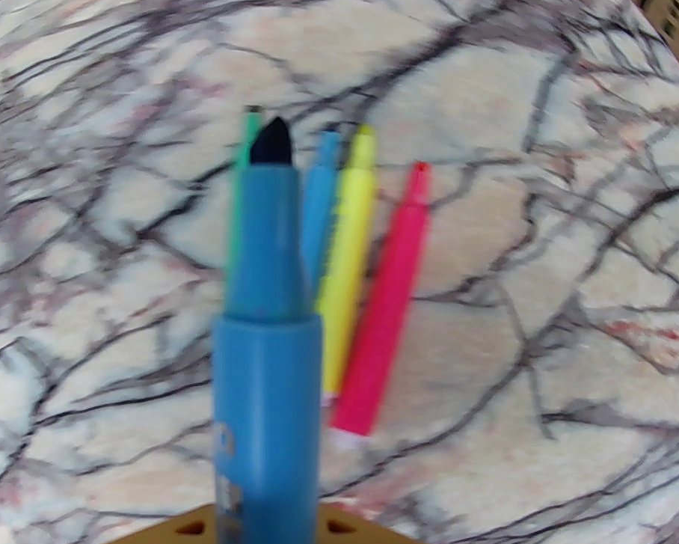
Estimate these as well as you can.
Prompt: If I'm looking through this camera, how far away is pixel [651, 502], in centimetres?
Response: 17.4 cm.

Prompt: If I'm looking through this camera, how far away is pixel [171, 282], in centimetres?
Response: 21.4 cm.

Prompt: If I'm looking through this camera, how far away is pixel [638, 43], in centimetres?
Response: 24.6 cm.

